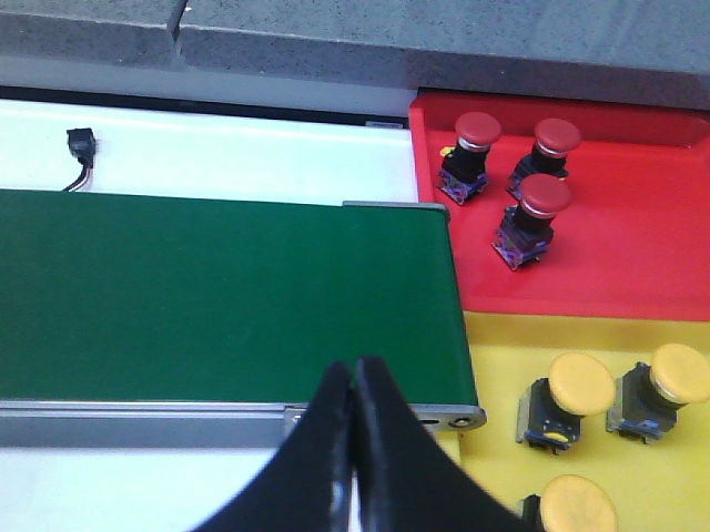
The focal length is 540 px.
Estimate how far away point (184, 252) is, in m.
0.355
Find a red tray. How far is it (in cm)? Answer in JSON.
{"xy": [629, 249], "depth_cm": 47.7}
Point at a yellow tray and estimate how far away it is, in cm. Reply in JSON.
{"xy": [657, 482], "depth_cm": 35.6}
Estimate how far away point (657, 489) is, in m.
0.354
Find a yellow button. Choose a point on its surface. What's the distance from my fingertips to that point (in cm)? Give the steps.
Where the fingertips would meet: pixel (365, 403), depth ~ 11.7 cm
Yellow button: pixel (582, 390), depth ~ 30.8 cm
Forward = object depth - fingertip depth = 30.8 - 11.7 = 19.1 cm
Right of the fingertips ~ 12.7 cm
Down from the fingertips ~ 4.5 cm
Total distance = sqrt(forward**2 + right**2 + down**2) = sqrt(19.1**2 + 12.7**2 + 4.5**2) = 23.4 cm
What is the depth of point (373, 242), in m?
0.374
